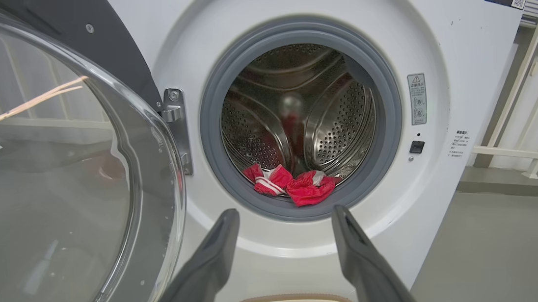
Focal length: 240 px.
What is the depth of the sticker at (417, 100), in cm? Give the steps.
True size ≈ 8.0 cm
Edges: (415, 74), (420, 124)
Size in the image = sqrt((420 - 415)^2 + (124 - 74)^2) = 50 px
Distance = focal length * true size / size in the image = 240 * 8.0 / 50 = 38.4 cm
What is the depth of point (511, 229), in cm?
99.8
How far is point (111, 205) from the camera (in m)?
0.250
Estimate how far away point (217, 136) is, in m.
0.377
